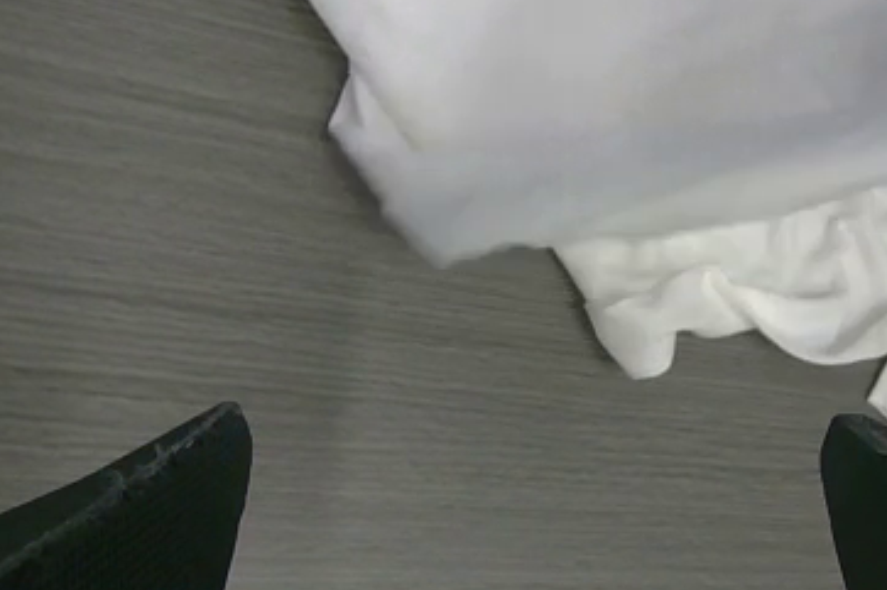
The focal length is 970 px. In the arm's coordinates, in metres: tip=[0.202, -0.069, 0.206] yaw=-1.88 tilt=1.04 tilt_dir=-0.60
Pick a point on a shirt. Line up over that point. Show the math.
Shirt: at (760, 138)
Going straight down, the gripper lands at: (292, 417)
Gap right in the image ≈ 0.191 m
Gap up in the image ≈ 0.117 m
Image right, in the arm's axes = (cos(yaw), sin(yaw)) = (cos(-1.88), sin(-1.88)) = (-0.304, -0.953)
Image up, in the arm's axes = (-sin(yaw), cos(yaw)) = (0.953, -0.304)
Move = gap right · image right + gap up · image up = 0.191 · (-0.304, -0.953) + 0.117 · (0.953, -0.304) = (0.053, -0.218) m
Goal = tip + move = (0.202, -0.069) + (0.053, -0.218) = (0.255, -0.287) m
Distance to move = √(0.053² + (-0.218)²) = 0.224 m
Already lined up (within 0.02 m)? 0.224 ≥ 0.02, so no
